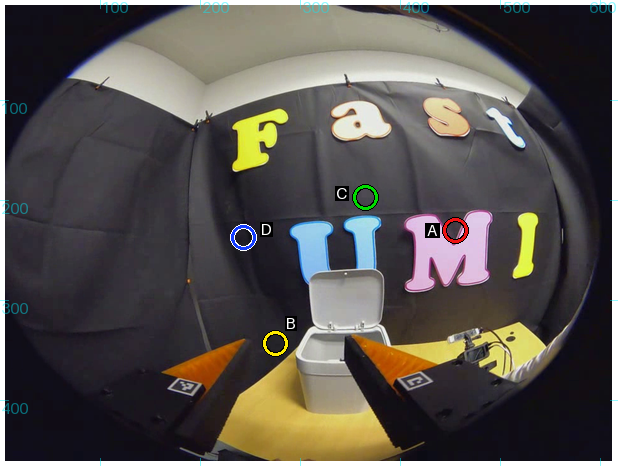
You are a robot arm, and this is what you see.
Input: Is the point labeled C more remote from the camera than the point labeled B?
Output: No.
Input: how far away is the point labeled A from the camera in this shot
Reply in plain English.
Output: Close to 0.584 m.
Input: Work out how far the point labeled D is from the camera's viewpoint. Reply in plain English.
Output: Roughly 0.822 m.
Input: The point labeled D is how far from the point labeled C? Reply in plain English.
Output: About 0.522 m apart.
